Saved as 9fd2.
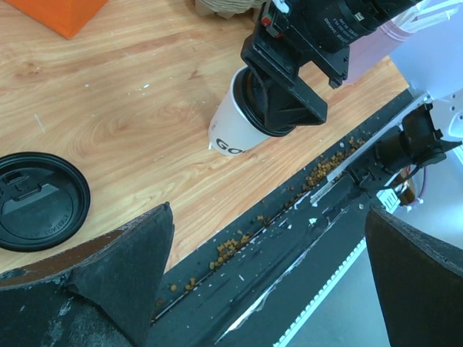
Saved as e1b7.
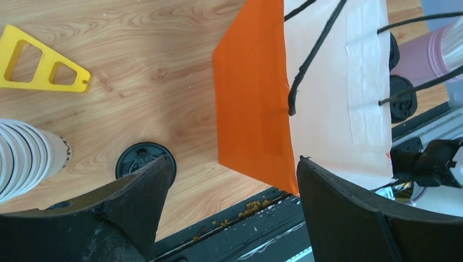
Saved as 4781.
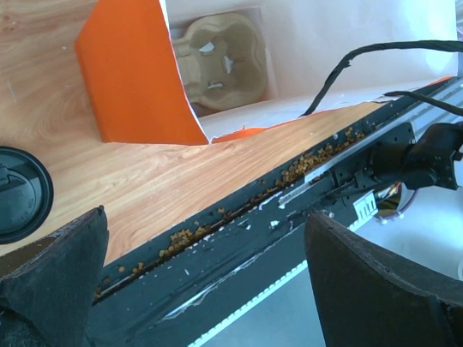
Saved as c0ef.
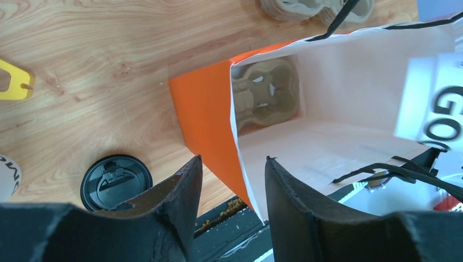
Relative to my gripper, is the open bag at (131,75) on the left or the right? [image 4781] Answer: left
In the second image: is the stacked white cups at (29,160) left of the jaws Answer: yes
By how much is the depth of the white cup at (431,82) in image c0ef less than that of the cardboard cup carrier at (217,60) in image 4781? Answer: 22.8cm
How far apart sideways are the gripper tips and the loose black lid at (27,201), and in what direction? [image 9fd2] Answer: left: 22.7cm
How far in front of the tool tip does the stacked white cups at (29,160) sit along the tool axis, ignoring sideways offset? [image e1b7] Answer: 4.4cm
